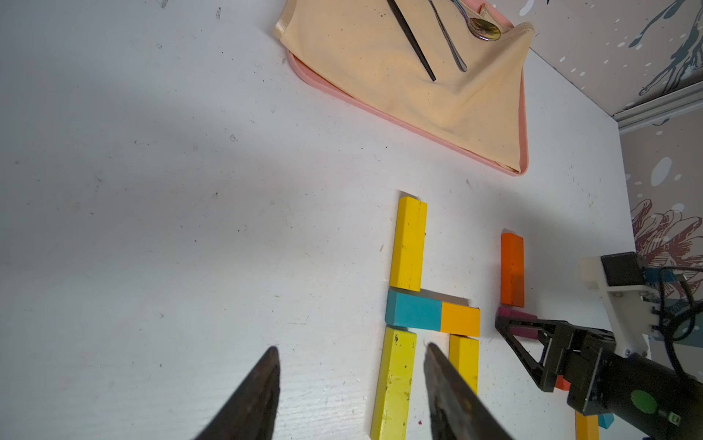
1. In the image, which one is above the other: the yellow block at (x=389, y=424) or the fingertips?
The fingertips
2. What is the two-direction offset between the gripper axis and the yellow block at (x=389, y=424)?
Right: 3cm, down: 16cm
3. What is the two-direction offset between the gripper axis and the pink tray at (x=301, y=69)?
Left: 5cm, up: 10cm
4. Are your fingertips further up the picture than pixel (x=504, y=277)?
No
